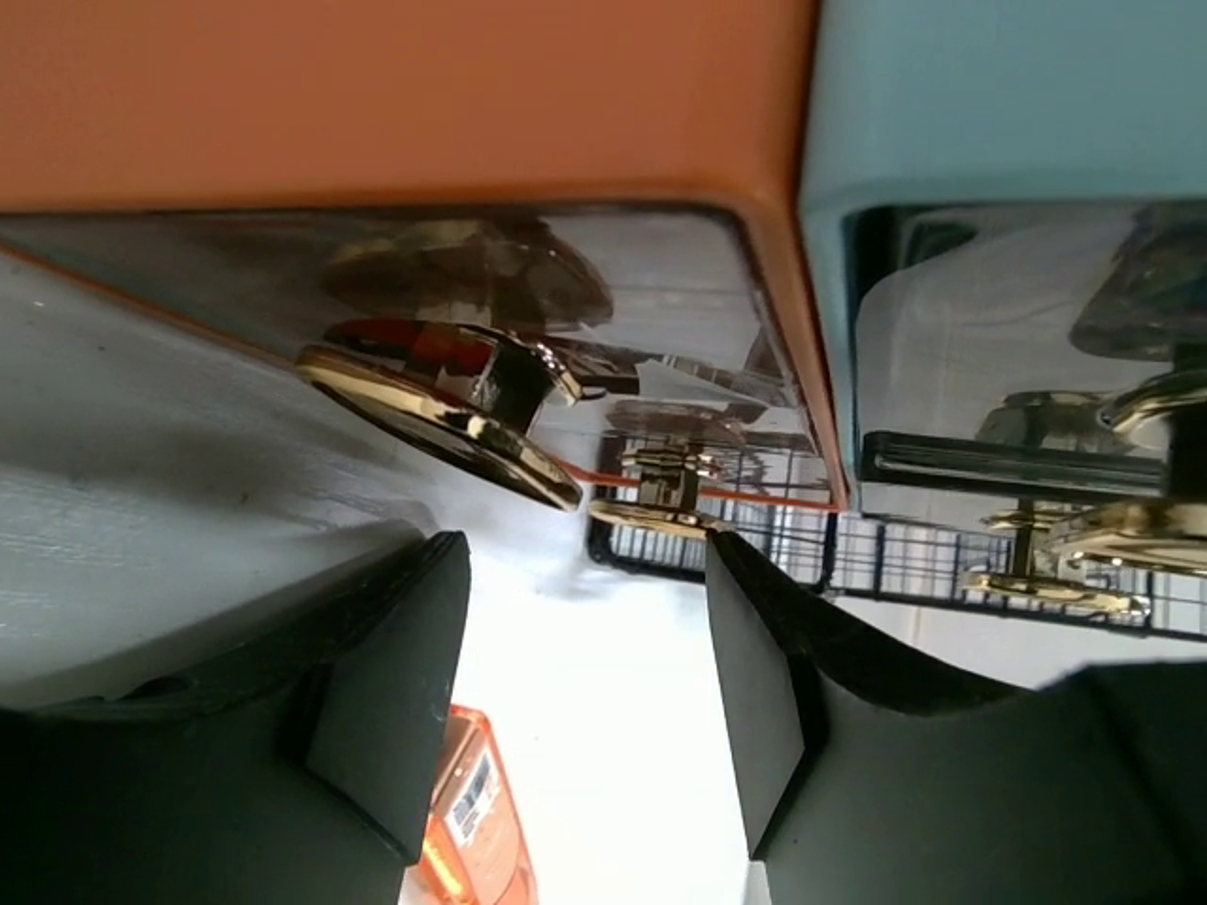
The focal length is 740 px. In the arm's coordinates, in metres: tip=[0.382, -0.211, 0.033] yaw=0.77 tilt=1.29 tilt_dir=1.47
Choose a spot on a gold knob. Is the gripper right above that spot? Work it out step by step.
Gold knob: pixel (444, 406)
Spot straight below the gripper: (579, 543)
Gap right in the image ≈ -0.073 m
Gap up in the image ≈ 0.040 m
Image right, in the arm's axes = (cos(yaw), sin(yaw)) = (cos(0.77), sin(0.77)) = (0.718, 0.696)
Image up, in the arm's axes = (-sin(yaw), cos(yaw)) = (-0.696, 0.718)
Move = gap right · image right + gap up · image up = -0.073 · (0.718, 0.696) + 0.040 · (-0.696, 0.718) = (-0.080, -0.022) m
Goal = tip + move = (0.382, -0.211) + (-0.080, -0.022) = (0.302, -0.233) m
Length of the move = √((-0.080)² + (-0.022)²) = 0.083 m
Lined up (within 0.02 m)? 0.083 ≥ 0.02, so no
